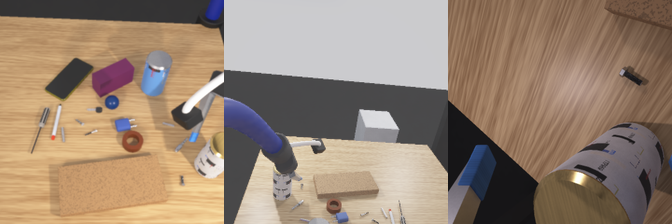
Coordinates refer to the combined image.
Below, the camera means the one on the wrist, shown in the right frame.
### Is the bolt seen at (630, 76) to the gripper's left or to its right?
right

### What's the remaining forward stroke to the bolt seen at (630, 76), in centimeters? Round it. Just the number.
10

